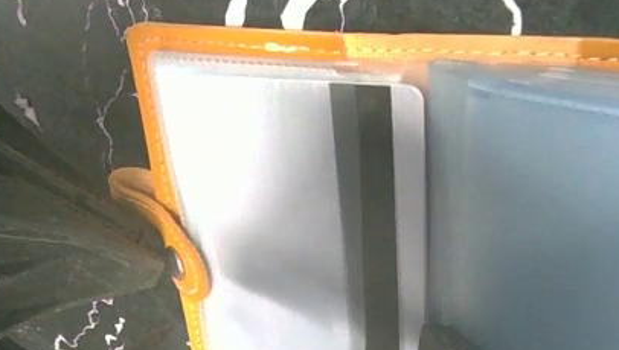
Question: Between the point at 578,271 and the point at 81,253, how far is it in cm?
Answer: The direct distance between the point at 81,253 and the point at 578,271 works out to 11 centimeters.

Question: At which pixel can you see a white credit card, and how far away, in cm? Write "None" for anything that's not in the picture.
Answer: 273,225, 16 centimeters

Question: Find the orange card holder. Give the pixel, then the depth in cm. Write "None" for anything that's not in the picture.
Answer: 517,47, 12 centimeters

